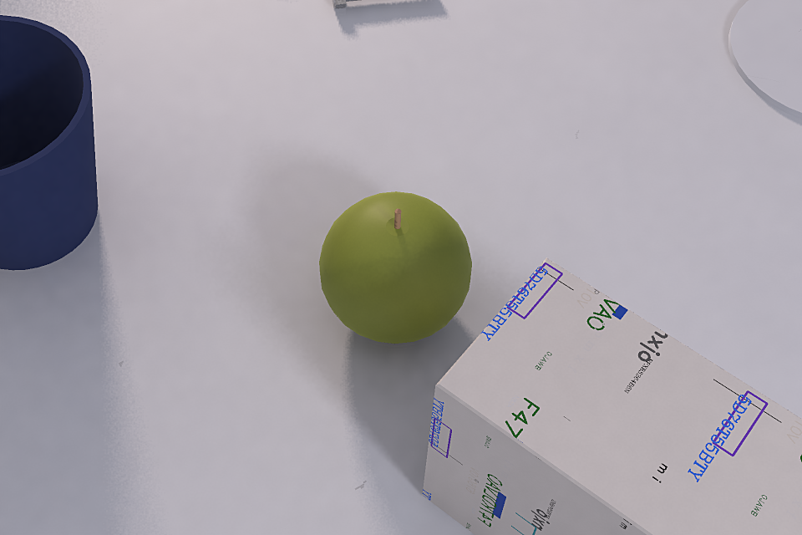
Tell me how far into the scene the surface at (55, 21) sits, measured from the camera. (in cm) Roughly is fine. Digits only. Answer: 56
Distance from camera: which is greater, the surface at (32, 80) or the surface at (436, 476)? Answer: surface at (32, 80)
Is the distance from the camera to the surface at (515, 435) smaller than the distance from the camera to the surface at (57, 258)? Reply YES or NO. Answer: YES
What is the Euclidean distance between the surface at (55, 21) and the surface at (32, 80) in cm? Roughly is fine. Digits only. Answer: 10
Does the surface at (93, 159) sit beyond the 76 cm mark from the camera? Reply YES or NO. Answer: NO
